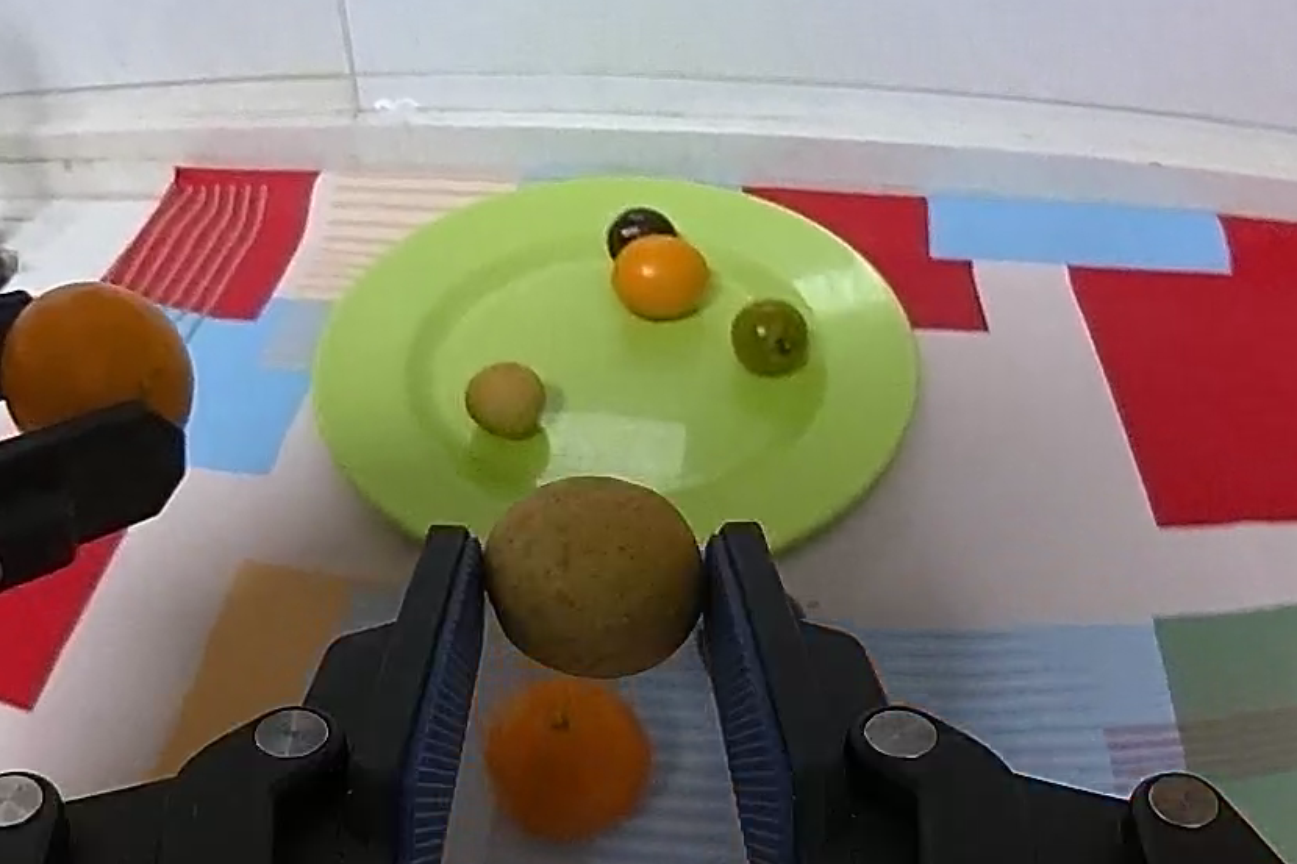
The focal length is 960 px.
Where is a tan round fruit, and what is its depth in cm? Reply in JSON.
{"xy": [591, 569], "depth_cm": 10.8}
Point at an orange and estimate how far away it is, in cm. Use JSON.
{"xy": [88, 342], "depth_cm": 13.1}
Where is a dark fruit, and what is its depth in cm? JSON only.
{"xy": [774, 336], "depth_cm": 33.6}
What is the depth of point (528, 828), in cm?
21.1
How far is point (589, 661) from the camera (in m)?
0.109
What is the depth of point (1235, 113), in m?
0.390
